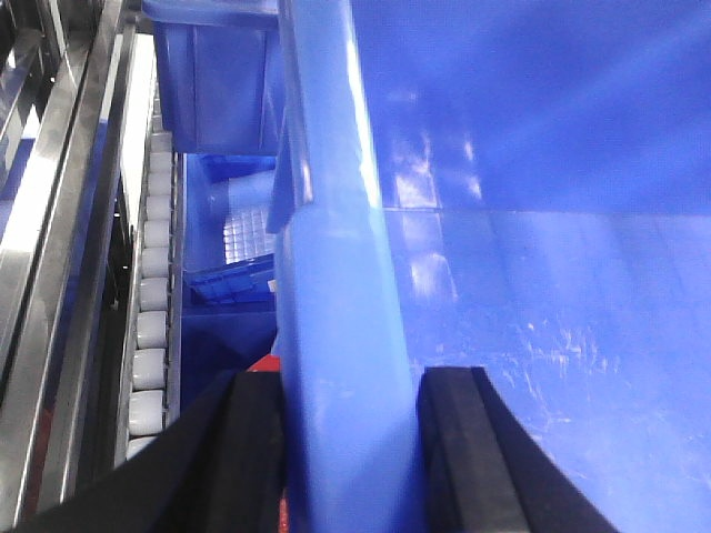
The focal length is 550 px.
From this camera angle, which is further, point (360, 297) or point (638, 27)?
point (638, 27)

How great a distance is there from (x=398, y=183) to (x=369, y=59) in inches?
4.05

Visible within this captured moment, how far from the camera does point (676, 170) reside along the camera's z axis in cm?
32.6

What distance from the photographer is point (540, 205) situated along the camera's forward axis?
34.3 centimetres

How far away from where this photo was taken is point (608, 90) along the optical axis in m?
0.272

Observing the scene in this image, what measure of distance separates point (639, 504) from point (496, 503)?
0.249 m

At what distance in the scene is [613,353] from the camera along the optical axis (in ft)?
1.013

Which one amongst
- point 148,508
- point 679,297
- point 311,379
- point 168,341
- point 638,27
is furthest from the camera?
point 168,341

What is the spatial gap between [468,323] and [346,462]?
0.223 m

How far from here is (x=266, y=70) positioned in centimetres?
49.6

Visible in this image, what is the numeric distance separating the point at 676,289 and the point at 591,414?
111mm

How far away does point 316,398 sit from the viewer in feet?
0.300

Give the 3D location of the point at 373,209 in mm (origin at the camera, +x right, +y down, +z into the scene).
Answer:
(7, -7, 112)

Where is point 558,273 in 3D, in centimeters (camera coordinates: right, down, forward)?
(13.1, 1.8, 33.1)

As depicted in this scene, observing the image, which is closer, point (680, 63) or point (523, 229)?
point (680, 63)

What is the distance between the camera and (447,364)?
0.294 meters

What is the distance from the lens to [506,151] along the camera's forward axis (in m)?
0.304

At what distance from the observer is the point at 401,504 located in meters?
0.086

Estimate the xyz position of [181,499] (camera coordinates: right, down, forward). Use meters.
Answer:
(-0.020, 0.033, 0.072)

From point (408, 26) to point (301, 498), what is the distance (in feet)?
0.641

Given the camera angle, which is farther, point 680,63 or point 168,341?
point 168,341

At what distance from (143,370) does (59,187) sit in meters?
0.189

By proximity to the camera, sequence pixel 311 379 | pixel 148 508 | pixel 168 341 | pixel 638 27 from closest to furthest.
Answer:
1. pixel 148 508
2. pixel 311 379
3. pixel 638 27
4. pixel 168 341
